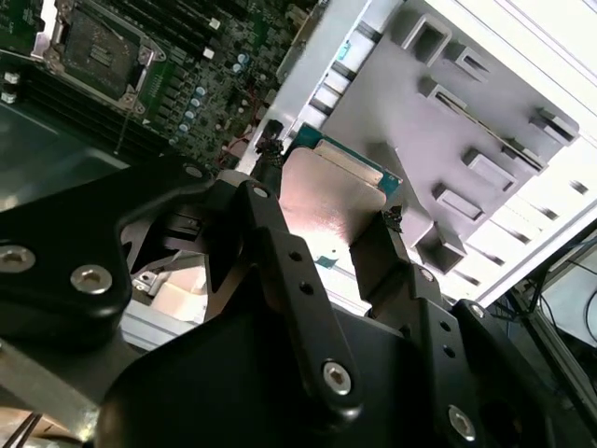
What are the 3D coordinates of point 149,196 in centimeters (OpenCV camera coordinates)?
(-3.5, -0.6, 8.8)

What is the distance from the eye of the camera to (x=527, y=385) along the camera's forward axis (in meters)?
0.089

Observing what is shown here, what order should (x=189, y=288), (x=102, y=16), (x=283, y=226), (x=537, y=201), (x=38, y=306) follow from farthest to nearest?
(x=537, y=201) → (x=102, y=16) → (x=189, y=288) → (x=283, y=226) → (x=38, y=306)

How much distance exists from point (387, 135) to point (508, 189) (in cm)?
14.3

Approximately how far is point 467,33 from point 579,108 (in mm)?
141

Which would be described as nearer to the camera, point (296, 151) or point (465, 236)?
point (296, 151)

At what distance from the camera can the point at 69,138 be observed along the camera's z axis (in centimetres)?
36.8

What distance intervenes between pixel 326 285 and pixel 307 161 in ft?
1.220

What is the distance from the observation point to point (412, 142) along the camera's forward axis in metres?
0.378

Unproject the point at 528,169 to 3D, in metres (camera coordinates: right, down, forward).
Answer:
(0.230, -0.052, 0.364)

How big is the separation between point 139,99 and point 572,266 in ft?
4.954

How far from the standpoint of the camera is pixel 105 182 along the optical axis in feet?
0.281

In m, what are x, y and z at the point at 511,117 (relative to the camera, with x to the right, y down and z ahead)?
(0.211, -0.103, 0.361)

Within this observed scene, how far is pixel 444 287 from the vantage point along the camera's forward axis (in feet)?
1.593

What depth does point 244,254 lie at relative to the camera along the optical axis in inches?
3.69

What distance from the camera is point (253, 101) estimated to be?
0.343m

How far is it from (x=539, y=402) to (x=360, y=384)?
5.1cm

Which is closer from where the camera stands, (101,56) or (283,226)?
(283,226)

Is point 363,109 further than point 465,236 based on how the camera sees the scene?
No

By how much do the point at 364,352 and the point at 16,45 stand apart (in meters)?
0.413

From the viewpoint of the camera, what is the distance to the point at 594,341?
150.2 centimetres

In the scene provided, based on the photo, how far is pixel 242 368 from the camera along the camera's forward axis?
0.212 ft

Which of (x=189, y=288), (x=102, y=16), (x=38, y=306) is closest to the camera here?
(x=38, y=306)
